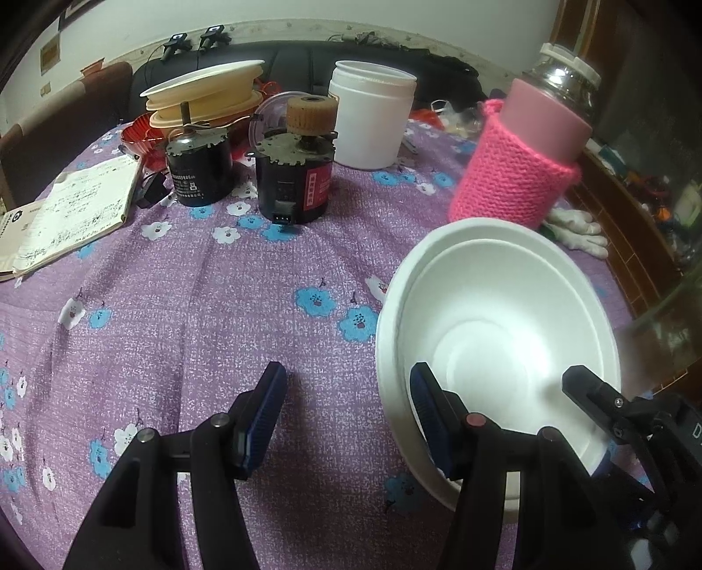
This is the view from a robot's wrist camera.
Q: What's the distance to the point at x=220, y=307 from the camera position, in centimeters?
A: Approximately 14.2 centimetres
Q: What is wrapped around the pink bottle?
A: A bright pink knitted cover
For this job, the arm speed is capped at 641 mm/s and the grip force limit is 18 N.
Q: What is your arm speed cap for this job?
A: My arm speed is capped at 641 mm/s.
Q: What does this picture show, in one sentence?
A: It shows black gripper fingers at a white bowl over a purple floral tablecloth, with various household items farther back on the table.
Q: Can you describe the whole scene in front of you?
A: A table covered with a purple floral cloth holds a white bowl, a pink bottle in a knitted cover, a white plastic container, two black cylindrical devices, a stack of cream dishes and an open notebook. Black gripper fingers reach in from the bottom of the view, with some at the white bowl. Behind the table there is dark seating against a pale wall.
